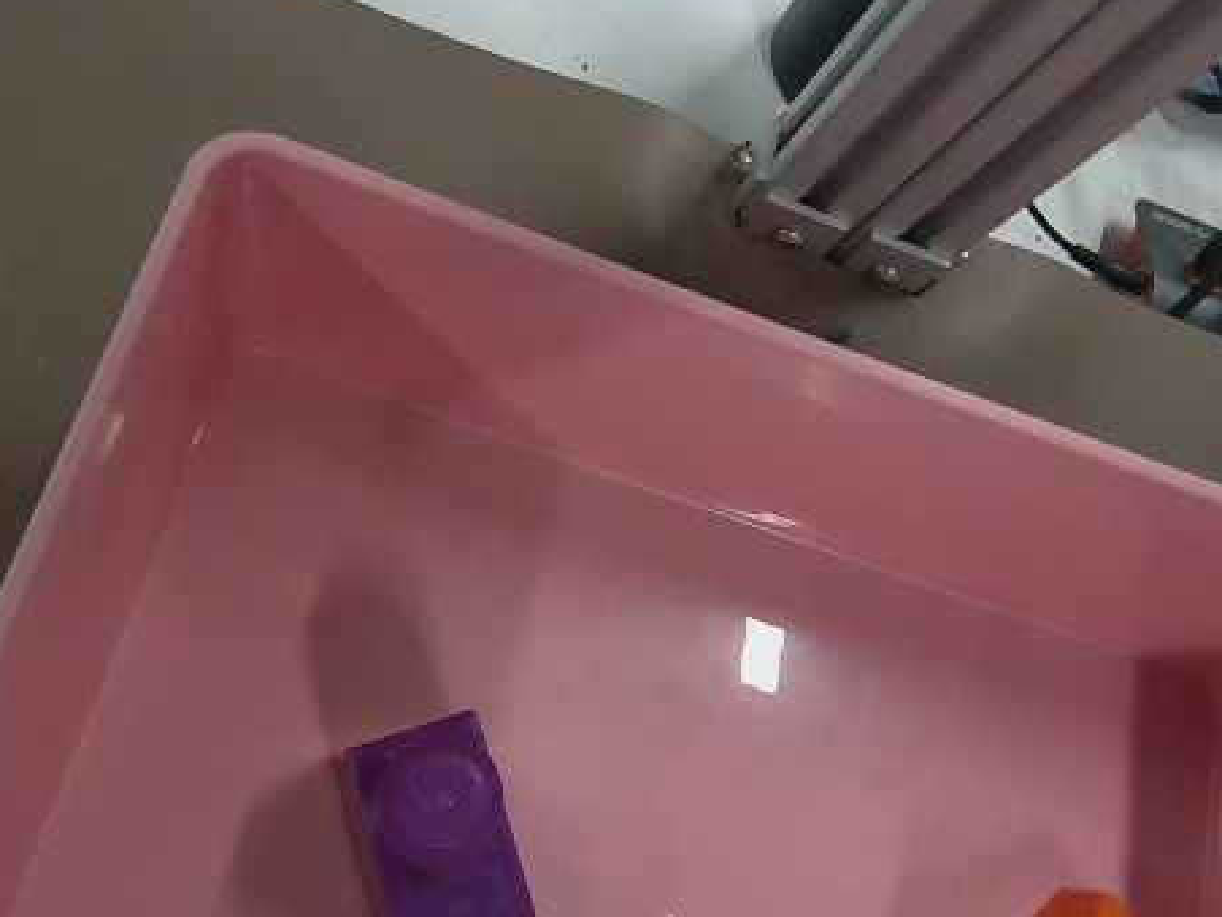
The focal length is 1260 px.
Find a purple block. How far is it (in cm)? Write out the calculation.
Location: (423, 791)
Endpoints: (371, 894), (517, 856)
Span in pixels = sqrt((517 - 371)**2 + (894 - 856)**2) = 151 px
Real span ~ 3.3 cm
Depth = focal length * real span / span in pixels = 1260 * 3.3 / 151 = 27.5 cm
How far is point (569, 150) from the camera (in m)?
0.386
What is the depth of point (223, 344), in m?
0.319
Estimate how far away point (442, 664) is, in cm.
32.5
